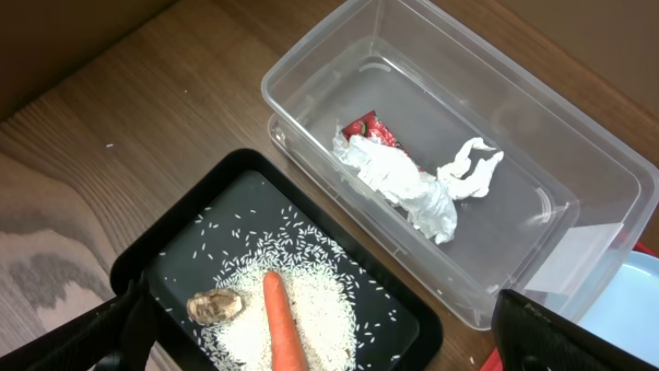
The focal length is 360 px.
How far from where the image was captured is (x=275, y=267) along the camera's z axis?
14.41 inches

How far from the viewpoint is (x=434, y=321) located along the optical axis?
0.34 meters

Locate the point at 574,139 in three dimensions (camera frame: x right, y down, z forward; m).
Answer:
(0.231, -0.043, 0.335)

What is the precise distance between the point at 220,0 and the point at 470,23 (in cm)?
33.6

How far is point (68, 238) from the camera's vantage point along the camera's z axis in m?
0.37

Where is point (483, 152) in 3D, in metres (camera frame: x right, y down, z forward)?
(0.171, -0.036, 0.395)

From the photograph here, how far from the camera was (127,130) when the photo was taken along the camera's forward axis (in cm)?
41.0

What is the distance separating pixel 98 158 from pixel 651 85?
64.6cm

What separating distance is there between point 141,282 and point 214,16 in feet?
1.11

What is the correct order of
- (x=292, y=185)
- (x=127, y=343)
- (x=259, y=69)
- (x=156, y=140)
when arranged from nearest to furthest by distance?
(x=127, y=343) → (x=292, y=185) → (x=156, y=140) → (x=259, y=69)

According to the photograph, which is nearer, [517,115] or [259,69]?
[517,115]

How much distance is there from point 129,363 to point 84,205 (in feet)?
1.22

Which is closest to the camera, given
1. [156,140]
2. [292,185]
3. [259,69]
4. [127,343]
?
[127,343]

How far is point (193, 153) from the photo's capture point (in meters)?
0.40

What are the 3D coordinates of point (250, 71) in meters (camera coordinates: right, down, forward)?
(-0.098, -0.141, 0.438)

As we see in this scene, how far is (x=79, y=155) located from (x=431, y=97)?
42.0 centimetres

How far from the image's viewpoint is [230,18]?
46.0 cm

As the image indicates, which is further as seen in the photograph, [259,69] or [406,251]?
[259,69]

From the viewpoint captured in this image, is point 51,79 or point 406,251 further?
point 51,79

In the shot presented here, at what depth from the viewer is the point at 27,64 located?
15.28 inches

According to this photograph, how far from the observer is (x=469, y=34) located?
0.34m

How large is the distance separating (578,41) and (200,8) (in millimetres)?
485

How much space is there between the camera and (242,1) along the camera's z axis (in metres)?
0.47
